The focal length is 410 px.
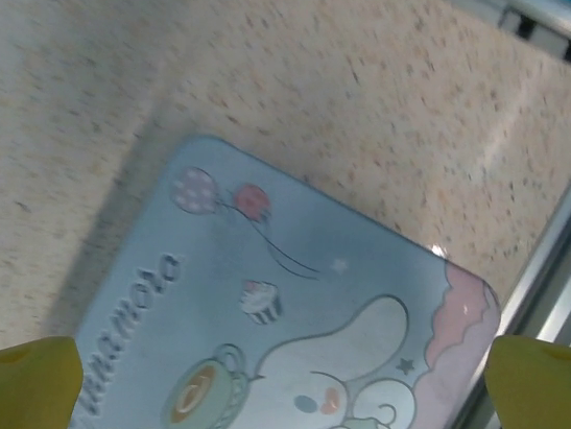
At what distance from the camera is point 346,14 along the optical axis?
211mm

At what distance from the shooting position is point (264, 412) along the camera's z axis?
14.2 centimetres

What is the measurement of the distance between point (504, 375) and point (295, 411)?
76mm

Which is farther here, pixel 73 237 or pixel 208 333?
pixel 73 237

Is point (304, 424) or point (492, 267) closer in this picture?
point (304, 424)

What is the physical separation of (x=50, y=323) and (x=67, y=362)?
0.154 meters

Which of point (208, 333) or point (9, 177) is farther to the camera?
point (9, 177)

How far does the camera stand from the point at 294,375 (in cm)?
14.1

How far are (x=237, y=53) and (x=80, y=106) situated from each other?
89 mm

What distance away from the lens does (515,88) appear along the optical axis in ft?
0.694

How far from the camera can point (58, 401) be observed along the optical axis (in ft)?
0.284

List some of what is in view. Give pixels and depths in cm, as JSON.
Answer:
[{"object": "cartoon tin", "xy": [285, 316], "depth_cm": 14.0}]

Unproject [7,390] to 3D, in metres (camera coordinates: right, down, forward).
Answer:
(-0.049, 0.031, 0.071)

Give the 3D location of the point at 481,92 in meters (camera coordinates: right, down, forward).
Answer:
(0.102, -0.063, 0.212)

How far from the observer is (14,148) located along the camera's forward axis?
0.216 m

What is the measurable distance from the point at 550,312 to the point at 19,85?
30.7 centimetres

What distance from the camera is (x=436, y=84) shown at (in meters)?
0.212

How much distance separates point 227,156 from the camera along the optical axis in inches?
5.52
